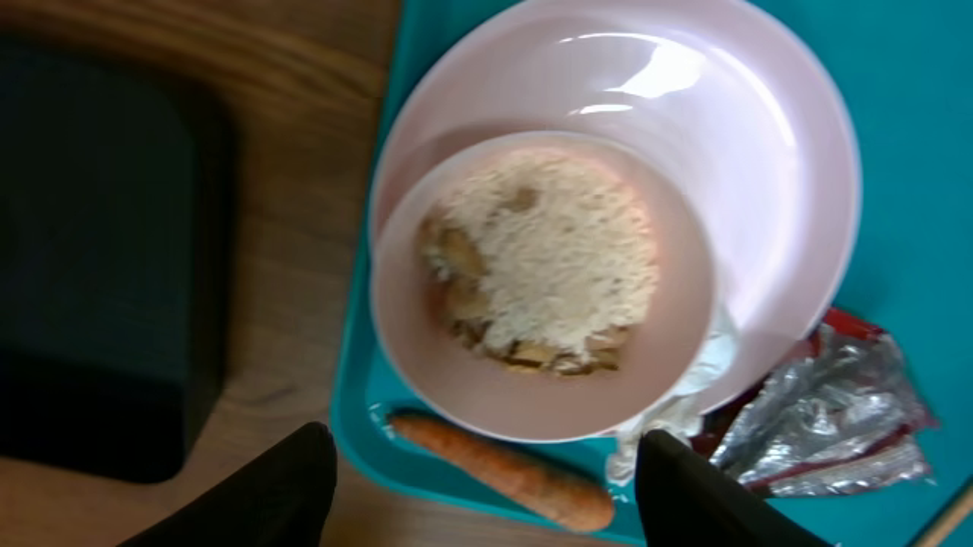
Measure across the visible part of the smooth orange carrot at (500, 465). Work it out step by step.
Real span ≈ 12.2 cm
Edge pixels: (396, 413), (611, 521)
Span in pixels = √((611 - 396)² + (521 - 413)²) = 241 px
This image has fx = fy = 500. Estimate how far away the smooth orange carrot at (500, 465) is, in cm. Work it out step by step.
Distance from the camera = focal length × real span / span in pixels = 500 × 12.2 / 241 = 25.3 cm
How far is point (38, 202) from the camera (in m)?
0.22
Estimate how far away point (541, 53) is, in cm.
18.1
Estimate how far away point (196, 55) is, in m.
0.20
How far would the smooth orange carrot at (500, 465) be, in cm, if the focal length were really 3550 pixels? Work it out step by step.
Distance from the camera = focal length × real span / span in pixels = 3550 × 12.2 / 241 = 179.7 cm
